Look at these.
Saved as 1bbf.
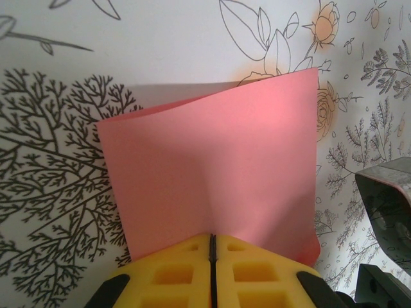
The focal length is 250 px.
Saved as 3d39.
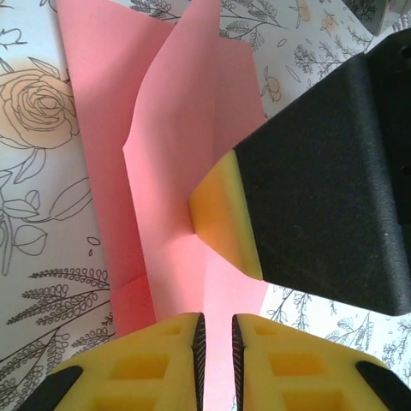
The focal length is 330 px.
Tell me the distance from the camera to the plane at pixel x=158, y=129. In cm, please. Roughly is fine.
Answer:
approx. 13 cm
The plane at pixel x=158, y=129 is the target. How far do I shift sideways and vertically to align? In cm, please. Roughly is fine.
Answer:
2 cm to the left / 4 cm up
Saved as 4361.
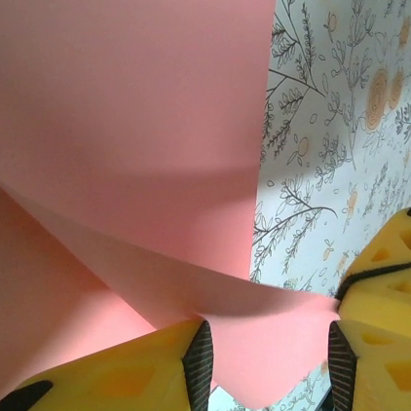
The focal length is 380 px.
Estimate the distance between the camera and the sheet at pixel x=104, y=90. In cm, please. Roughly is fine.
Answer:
approx. 8 cm
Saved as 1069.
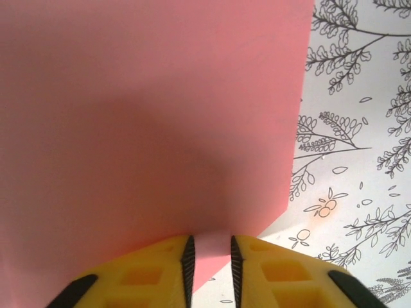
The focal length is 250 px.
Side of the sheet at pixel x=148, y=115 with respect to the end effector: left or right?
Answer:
left
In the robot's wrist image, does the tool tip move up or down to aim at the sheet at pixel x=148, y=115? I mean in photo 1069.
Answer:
up
